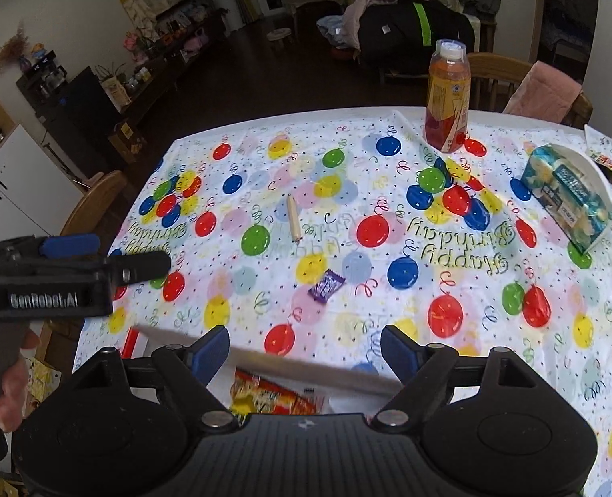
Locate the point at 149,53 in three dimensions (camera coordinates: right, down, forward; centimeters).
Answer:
(-165.0, -208.0, 234.8)

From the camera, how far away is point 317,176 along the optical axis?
0.471 metres

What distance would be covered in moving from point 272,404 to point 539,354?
0.306 meters

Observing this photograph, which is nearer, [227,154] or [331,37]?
[227,154]

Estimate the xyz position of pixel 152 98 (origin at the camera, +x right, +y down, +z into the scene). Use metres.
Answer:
(-1.451, -1.436, 2.322)

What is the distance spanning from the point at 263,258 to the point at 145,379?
0.336 metres

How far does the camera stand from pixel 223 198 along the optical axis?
0.493 metres

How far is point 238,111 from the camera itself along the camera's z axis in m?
2.015

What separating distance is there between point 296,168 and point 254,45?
10.834 feet

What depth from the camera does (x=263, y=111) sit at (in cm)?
192.6

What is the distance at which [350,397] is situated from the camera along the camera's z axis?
0.287 m

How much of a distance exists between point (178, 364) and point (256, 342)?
0.936 feet

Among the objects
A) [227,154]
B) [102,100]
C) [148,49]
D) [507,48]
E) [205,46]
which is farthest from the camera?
[205,46]

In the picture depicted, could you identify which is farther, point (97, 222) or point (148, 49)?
point (148, 49)

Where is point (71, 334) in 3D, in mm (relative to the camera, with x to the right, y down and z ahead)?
(-511, 182, 484)

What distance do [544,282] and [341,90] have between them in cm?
194.3

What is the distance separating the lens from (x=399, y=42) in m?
1.360

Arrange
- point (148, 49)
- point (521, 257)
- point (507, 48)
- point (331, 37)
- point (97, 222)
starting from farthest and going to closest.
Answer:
point (148, 49)
point (331, 37)
point (507, 48)
point (97, 222)
point (521, 257)

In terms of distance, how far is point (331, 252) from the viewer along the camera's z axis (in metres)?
0.392

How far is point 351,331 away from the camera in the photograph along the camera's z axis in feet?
1.087

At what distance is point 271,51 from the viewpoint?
8.602 ft

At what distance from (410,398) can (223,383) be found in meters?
0.319
